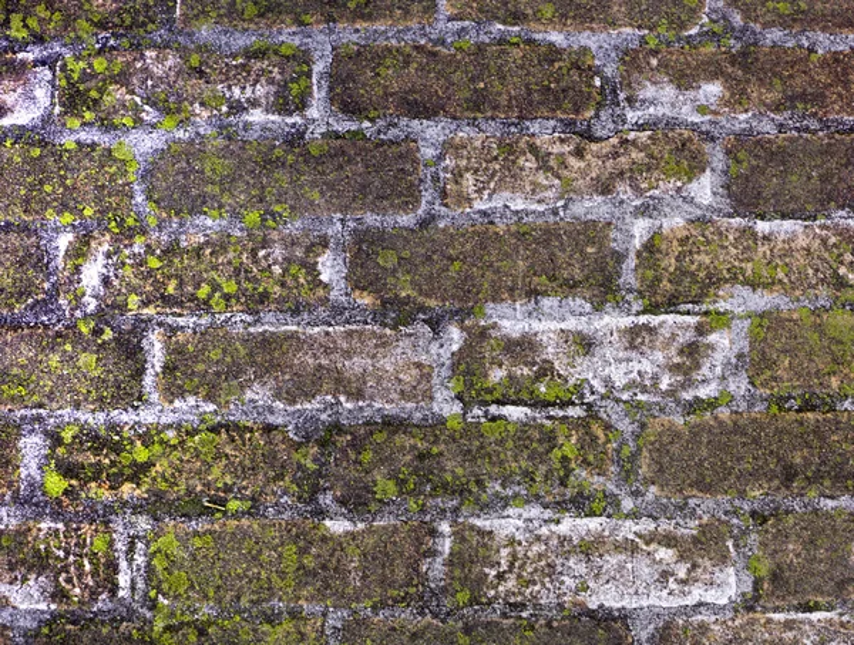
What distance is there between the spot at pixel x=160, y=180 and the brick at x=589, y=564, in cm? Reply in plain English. Somewhere around 43.9 cm.
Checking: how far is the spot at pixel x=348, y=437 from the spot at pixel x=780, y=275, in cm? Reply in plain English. It's about 35.5 cm.
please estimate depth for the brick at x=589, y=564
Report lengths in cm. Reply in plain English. About 90.5 cm from the camera.
